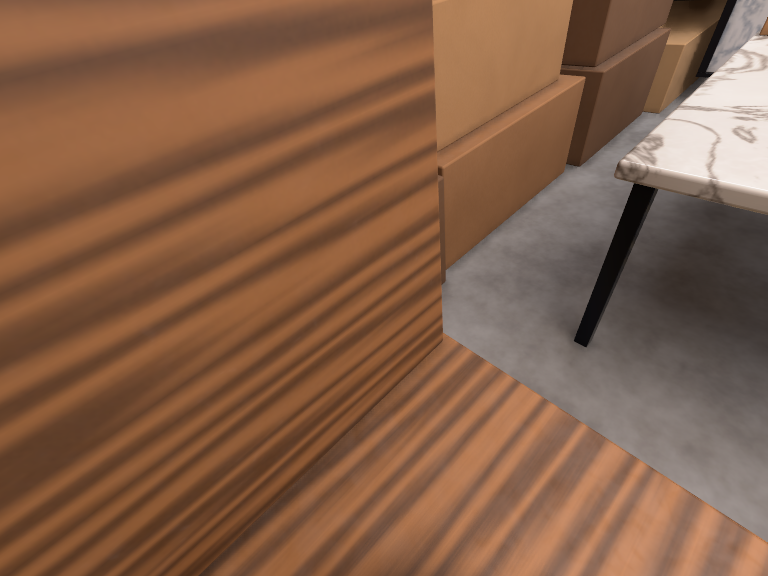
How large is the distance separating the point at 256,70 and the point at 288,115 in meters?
0.04

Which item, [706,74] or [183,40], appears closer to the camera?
[183,40]

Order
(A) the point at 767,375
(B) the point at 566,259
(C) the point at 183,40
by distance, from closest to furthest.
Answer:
1. (C) the point at 183,40
2. (A) the point at 767,375
3. (B) the point at 566,259

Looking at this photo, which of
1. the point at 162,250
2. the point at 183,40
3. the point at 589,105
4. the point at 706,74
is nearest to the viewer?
the point at 183,40

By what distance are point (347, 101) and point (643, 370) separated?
1401 mm

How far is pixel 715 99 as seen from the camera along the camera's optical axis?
1060 mm

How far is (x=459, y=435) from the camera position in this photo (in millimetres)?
657

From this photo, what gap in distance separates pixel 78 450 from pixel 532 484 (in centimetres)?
61.1

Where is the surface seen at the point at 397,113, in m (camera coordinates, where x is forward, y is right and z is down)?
(0.421, 0.016, -0.207)

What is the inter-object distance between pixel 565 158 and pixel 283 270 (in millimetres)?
2312

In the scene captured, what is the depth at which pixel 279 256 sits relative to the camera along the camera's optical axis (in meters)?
0.39

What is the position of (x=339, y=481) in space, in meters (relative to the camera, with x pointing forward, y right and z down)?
(0.628, -0.079, 0.342)

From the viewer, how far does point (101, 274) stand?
0.28 metres

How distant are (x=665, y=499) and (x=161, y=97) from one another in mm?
807

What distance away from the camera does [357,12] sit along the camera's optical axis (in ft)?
1.10

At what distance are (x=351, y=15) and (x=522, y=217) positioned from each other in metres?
1.86

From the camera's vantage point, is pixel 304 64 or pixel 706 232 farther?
pixel 706 232

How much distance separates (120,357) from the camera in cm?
32.2

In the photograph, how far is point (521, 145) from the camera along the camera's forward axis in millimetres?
1744

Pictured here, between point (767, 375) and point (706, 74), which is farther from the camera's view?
point (706, 74)

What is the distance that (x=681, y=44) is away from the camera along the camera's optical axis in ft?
7.87

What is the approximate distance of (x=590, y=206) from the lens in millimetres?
1990

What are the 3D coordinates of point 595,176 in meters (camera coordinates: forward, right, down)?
(2.201, 1.309, -0.690)
